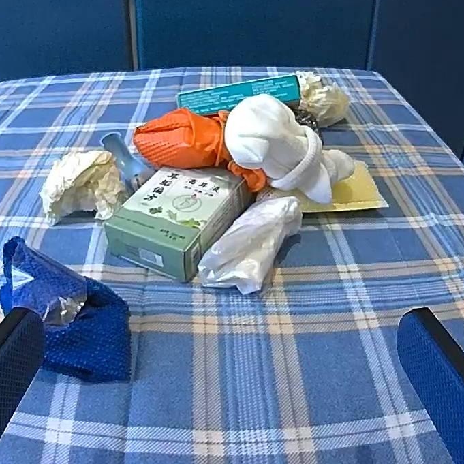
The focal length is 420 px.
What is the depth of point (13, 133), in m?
0.40
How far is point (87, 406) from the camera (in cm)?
17.0
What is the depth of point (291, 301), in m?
0.23
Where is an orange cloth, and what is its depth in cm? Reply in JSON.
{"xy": [183, 140], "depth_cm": 27.5}
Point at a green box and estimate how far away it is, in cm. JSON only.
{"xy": [183, 210], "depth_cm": 25.1}
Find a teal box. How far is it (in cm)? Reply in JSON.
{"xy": [209, 99], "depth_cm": 30.2}
